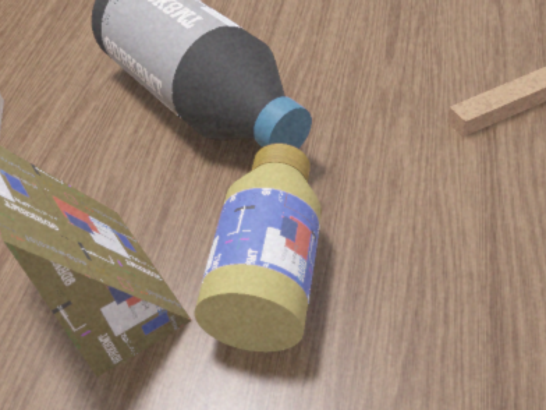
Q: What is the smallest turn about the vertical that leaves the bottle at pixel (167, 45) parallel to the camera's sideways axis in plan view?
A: Around 51 deg.
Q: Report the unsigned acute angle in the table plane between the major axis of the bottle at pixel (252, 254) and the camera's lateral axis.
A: Around 81 deg.
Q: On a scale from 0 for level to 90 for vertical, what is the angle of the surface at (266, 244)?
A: Around 15 deg.
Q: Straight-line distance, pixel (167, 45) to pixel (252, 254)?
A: Around 0.16 m.
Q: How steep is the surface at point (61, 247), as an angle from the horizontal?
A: Around 63 deg.
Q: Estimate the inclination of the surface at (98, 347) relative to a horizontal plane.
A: Around 90 deg.
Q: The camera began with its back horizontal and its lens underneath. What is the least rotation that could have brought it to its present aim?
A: Around 42 deg.
